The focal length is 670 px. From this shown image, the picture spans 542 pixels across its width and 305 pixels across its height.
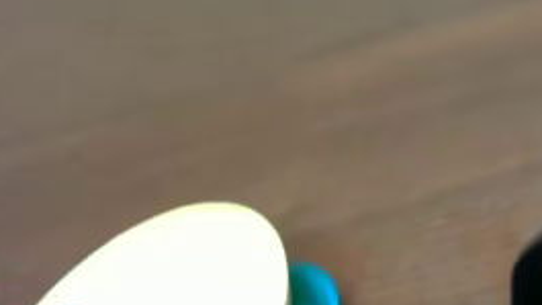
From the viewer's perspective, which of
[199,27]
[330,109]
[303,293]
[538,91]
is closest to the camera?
[303,293]

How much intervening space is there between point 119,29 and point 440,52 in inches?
14.57

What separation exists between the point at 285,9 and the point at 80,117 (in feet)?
1.038

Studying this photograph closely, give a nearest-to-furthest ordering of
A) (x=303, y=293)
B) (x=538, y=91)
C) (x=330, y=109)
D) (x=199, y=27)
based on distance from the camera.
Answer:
(x=303, y=293) → (x=538, y=91) → (x=330, y=109) → (x=199, y=27)

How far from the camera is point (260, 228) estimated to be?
38.5 centimetres

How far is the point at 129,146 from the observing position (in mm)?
712

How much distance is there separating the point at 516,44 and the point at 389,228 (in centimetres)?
21.7

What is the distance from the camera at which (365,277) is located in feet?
1.229

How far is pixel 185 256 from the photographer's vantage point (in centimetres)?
42.5

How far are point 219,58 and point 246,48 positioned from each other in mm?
35

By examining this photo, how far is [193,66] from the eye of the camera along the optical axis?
0.756 m

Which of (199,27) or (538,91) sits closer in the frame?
(538,91)

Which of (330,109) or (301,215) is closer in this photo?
(301,215)

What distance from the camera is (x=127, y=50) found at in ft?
2.538

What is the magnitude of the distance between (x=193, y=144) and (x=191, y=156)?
2.3 cm

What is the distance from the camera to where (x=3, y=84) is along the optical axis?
869 millimetres

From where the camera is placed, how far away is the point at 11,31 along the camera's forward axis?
81.6cm

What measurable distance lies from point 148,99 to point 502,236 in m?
0.539

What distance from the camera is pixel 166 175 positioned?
612 mm

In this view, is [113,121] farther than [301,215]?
Yes

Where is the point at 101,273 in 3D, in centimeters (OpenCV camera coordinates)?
(-10.1, 7.3, 44.3)

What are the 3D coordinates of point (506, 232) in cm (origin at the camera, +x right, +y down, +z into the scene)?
(12.6, 4.4, 34.5)

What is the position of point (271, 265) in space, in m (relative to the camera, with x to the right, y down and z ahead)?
(0.002, 0.060, 0.367)
